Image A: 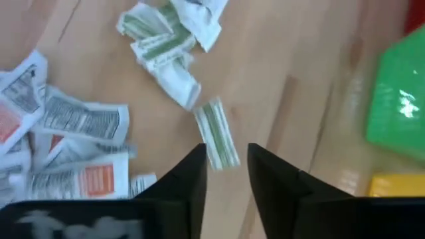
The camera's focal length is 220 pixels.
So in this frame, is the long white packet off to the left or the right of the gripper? left
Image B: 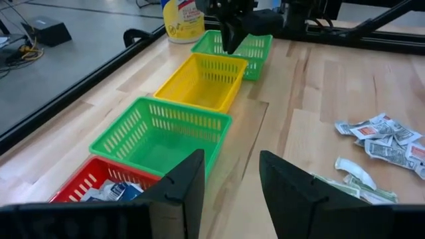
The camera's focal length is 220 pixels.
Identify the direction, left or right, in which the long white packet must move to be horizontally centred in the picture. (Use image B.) left
